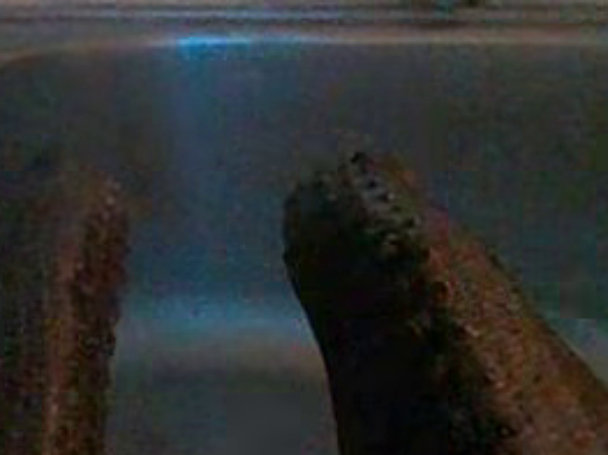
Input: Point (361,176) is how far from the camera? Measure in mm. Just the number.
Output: 93
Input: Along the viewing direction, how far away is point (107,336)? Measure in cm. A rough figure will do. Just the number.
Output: 8
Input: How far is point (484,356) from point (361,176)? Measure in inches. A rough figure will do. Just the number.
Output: 1
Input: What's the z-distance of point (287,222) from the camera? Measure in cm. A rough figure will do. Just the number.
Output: 10
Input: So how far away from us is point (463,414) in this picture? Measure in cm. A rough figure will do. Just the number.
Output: 7
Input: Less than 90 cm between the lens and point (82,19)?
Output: Yes
